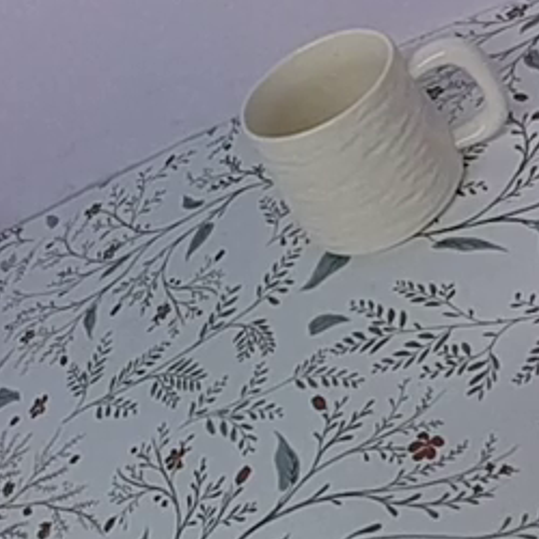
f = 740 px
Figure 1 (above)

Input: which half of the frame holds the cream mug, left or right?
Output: Right.
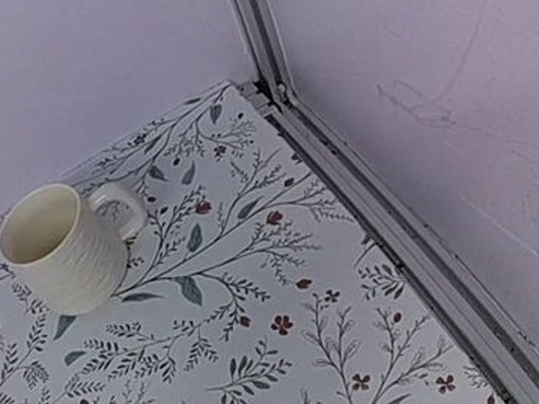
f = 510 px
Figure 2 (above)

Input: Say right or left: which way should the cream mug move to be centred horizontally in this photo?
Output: Right.
